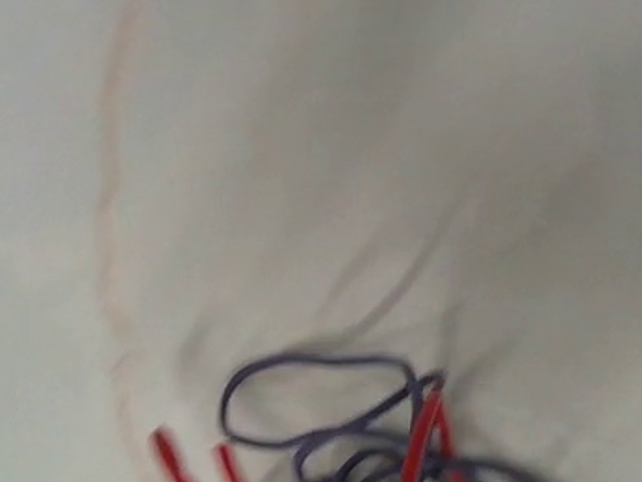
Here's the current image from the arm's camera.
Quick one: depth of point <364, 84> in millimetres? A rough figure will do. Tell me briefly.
Estimated at 128 mm.
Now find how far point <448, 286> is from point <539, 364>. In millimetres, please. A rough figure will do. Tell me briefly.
Around 21 mm.
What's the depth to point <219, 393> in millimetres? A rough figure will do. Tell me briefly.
153 mm or so.
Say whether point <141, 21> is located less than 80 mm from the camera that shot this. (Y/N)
N
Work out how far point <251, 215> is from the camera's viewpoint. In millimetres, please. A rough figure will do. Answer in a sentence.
That's 143 mm.
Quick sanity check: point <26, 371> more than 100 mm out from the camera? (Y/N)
Y
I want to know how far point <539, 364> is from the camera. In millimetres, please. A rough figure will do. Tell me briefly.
Somewhere near 123 mm.
